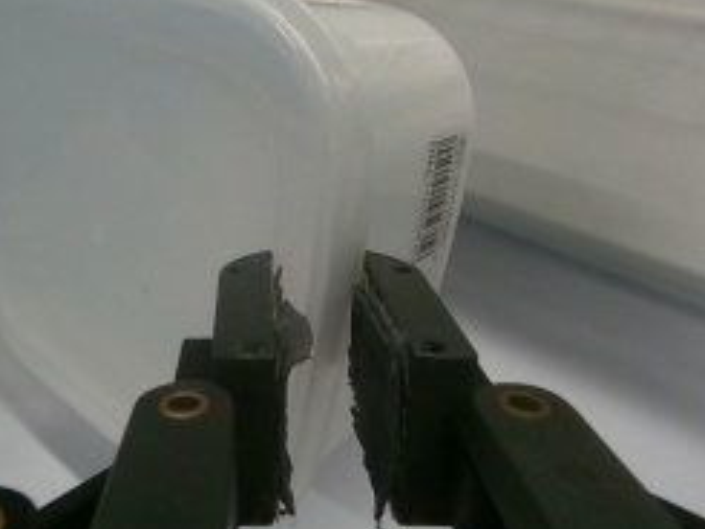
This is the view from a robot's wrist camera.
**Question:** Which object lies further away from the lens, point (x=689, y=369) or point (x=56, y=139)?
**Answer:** Probably point (x=689, y=369).

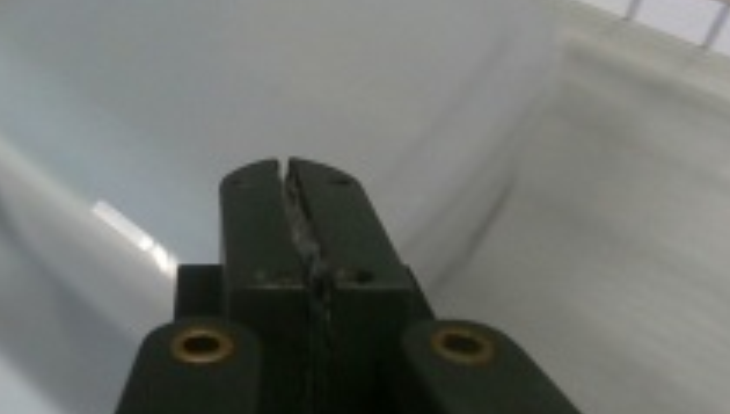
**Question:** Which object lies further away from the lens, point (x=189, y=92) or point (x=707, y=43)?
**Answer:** Probably point (x=707, y=43).

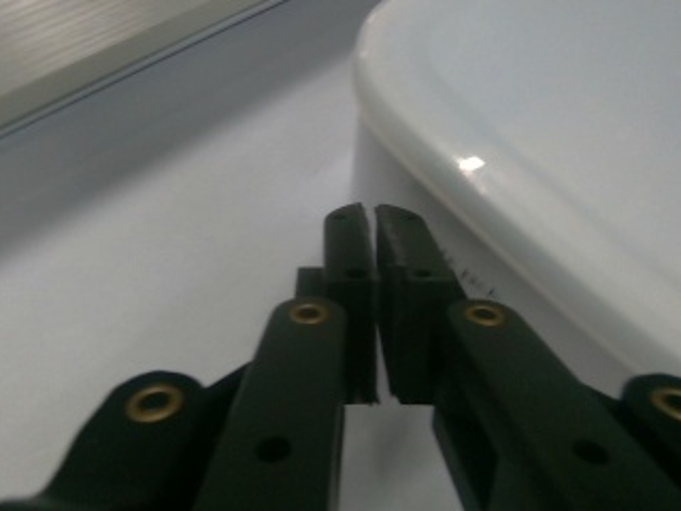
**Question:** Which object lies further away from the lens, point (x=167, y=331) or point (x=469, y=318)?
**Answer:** Probably point (x=167, y=331).

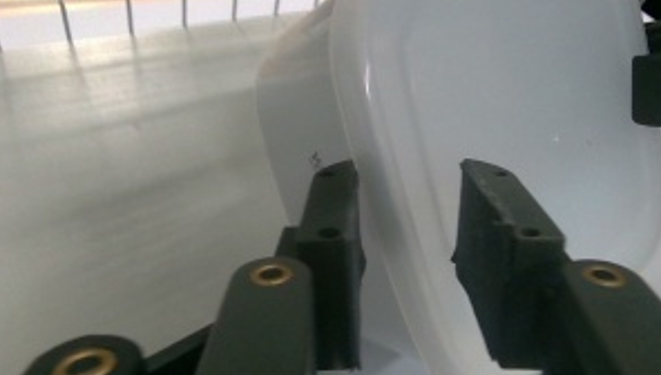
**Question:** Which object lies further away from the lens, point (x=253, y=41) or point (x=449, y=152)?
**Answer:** Probably point (x=253, y=41).

